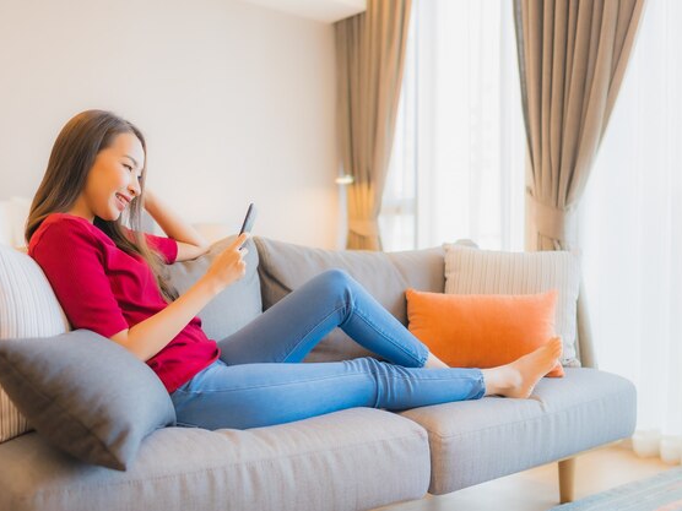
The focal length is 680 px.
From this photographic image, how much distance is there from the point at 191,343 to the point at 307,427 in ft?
1.20

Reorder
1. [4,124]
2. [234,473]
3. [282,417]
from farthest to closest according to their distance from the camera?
[4,124] → [282,417] → [234,473]

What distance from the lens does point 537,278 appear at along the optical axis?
2.44 metres

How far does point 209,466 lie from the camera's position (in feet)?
4.34

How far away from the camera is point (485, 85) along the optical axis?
3.63m

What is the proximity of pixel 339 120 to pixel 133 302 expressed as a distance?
3.41m

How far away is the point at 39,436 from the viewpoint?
1.32 m

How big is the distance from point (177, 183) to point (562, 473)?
2.87 m

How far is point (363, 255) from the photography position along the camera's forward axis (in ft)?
8.27

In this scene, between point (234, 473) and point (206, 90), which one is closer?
point (234, 473)

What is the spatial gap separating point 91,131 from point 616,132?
2259 mm

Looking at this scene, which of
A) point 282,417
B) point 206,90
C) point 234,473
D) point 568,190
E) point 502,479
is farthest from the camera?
point 206,90

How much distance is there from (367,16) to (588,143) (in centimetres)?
207

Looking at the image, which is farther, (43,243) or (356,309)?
(356,309)

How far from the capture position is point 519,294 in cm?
239

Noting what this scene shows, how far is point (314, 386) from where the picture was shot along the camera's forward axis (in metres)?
1.66

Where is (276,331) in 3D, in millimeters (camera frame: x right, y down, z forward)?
(-176, 207, 1845)

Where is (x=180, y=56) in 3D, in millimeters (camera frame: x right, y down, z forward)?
(-987, -1226, 4171)

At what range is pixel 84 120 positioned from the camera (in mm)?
1646

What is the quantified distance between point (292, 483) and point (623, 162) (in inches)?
87.2

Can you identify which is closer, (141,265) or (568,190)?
(141,265)

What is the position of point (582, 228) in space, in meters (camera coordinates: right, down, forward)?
(1.08, -0.12, 3.05)

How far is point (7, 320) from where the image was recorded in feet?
4.37
